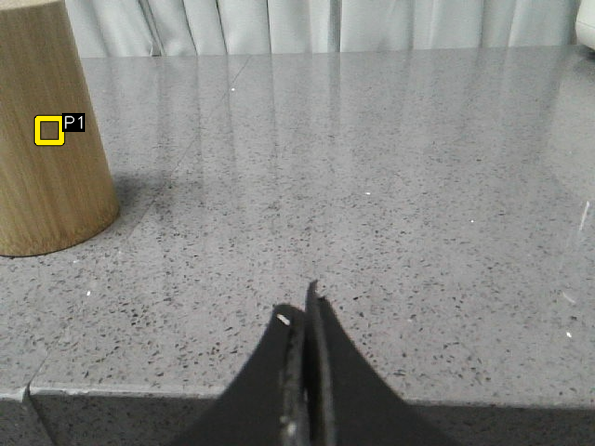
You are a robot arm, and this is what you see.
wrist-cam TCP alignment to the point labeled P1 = Left: 5.2 inches, up: 1.0 inches
